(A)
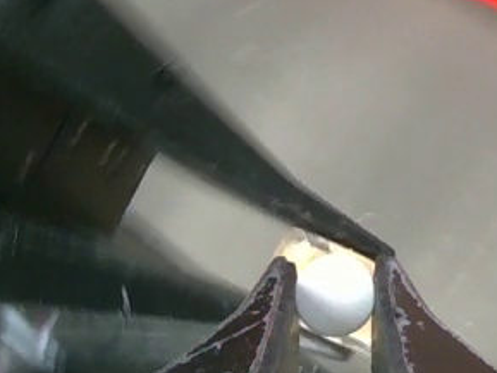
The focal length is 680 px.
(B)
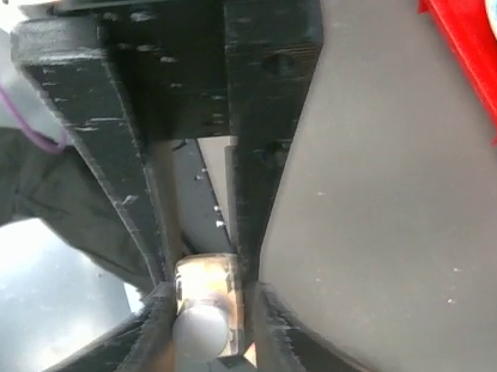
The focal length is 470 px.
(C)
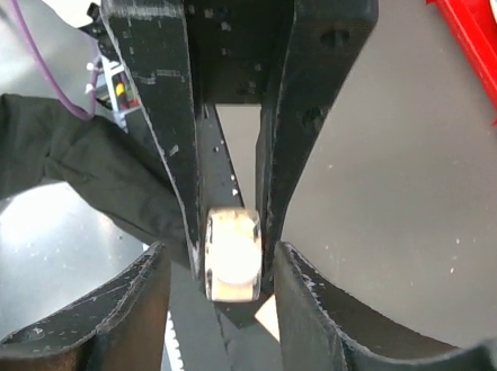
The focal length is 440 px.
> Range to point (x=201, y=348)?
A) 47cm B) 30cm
A
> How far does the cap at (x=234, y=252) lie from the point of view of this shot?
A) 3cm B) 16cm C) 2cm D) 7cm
B
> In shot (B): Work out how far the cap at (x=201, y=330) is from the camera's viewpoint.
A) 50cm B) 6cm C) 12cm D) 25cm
C
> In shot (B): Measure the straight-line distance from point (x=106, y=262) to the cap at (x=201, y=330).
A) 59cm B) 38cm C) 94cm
B
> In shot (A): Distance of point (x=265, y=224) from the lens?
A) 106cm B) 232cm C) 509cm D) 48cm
D
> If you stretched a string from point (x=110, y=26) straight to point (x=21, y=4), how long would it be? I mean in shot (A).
2cm
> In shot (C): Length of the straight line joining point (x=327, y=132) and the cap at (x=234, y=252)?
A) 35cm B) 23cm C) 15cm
A
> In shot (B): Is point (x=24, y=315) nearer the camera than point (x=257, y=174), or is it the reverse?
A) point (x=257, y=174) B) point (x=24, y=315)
A
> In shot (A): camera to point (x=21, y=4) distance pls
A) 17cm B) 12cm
B
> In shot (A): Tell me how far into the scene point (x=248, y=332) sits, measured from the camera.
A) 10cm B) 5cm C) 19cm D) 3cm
A
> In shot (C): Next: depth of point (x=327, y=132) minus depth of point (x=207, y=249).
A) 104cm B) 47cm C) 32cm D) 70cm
C
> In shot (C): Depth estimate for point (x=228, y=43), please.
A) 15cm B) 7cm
A
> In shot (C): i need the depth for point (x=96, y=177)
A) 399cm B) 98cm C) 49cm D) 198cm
C
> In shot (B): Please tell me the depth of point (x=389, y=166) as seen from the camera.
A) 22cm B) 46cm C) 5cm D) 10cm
B
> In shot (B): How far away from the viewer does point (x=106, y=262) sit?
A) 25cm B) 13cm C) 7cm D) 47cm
D
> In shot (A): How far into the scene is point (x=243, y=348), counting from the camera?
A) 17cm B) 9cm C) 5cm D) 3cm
B
